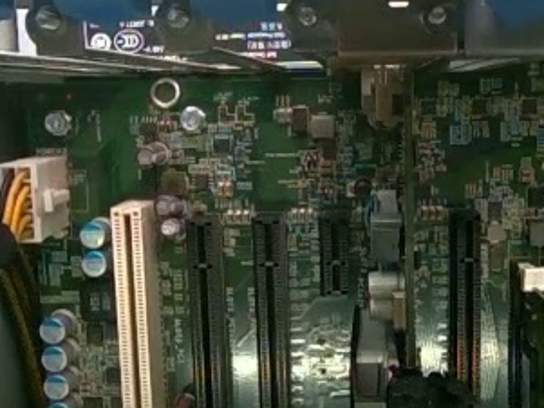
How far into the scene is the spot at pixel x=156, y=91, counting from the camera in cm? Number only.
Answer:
22.8
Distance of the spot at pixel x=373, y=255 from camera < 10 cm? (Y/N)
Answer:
N
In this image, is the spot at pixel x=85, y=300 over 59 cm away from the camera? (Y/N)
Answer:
N
